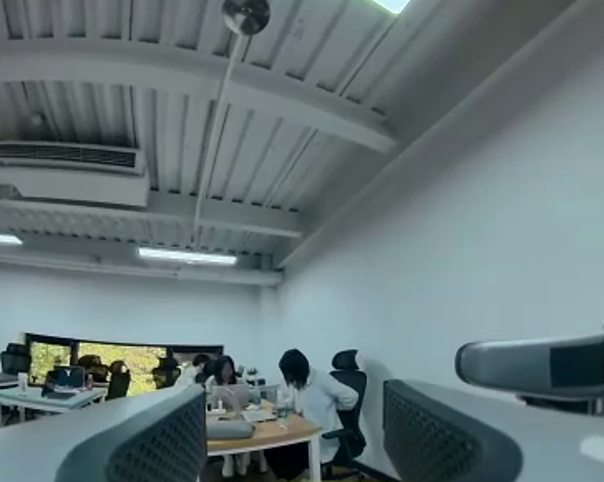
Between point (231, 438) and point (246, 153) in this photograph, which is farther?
point (246, 153)

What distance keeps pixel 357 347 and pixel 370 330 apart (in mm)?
246

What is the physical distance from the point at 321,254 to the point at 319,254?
1.80 inches

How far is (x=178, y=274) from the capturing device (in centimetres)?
340.1

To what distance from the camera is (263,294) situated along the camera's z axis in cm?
426.8

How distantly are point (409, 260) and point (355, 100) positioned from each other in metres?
1.264

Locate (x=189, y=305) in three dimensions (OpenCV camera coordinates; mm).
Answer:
(-1836, 1044, 3813)

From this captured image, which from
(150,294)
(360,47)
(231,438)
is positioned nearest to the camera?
(231,438)

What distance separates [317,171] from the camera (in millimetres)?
2504

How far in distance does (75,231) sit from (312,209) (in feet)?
11.542

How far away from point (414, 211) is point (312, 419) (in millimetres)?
1653

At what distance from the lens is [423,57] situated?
1424mm

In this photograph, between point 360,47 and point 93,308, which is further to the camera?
point 93,308

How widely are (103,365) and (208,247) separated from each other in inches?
92.13

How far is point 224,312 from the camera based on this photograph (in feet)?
13.176

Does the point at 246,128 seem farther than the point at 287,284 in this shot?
No

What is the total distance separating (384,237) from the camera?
2.022m

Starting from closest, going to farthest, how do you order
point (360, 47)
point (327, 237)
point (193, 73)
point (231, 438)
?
point (231, 438), point (193, 73), point (360, 47), point (327, 237)

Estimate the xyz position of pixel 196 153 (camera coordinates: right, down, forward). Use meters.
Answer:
(-0.939, -0.805, 2.122)

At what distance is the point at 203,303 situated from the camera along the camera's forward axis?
12.833 ft

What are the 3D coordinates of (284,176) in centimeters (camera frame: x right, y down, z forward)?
(-17.4, -65.9, 252.5)

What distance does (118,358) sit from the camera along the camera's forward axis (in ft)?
10.270

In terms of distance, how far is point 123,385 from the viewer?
6.058ft
